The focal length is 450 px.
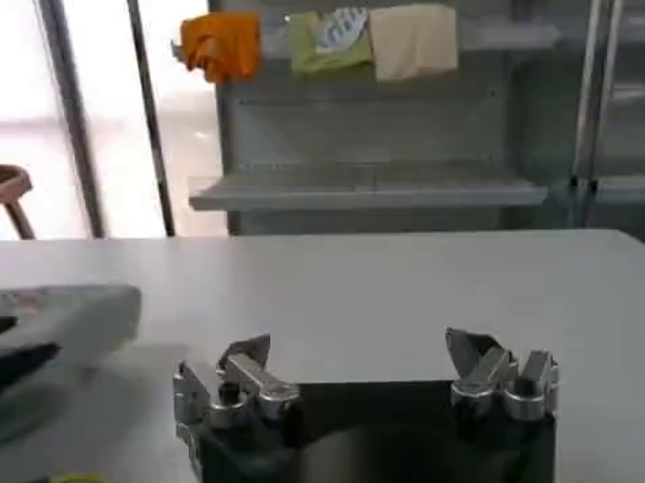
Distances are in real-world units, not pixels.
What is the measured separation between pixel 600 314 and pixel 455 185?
32.48 inches

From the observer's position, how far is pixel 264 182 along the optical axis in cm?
129.2

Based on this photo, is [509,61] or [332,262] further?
[509,61]

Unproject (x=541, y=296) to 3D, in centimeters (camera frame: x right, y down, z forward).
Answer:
(20.3, 5.1, 40.2)

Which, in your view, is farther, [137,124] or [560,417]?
[137,124]

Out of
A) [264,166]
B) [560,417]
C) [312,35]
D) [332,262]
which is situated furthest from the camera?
[264,166]

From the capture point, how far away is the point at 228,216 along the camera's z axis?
1.55m

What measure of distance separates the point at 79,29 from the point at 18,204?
0.68 meters

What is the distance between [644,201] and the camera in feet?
3.48

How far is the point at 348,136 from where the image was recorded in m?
1.45

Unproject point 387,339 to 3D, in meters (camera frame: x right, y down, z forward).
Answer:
(0.052, 0.077, 0.351)

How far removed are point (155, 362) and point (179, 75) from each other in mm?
1545

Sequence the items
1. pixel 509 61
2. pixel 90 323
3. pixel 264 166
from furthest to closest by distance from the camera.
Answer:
pixel 264 166, pixel 509 61, pixel 90 323

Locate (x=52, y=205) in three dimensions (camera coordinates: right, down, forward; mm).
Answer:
(-1144, -152, 1977)

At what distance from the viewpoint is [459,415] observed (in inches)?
5.16

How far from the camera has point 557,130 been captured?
1033mm

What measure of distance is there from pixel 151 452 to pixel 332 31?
0.98 meters

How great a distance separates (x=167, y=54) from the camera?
1653 millimetres

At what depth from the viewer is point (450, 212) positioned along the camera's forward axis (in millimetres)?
1423

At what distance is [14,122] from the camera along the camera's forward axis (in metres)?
1.89

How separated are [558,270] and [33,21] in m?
2.04

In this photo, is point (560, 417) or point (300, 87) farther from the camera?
point (300, 87)

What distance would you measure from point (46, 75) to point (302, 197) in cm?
132.2
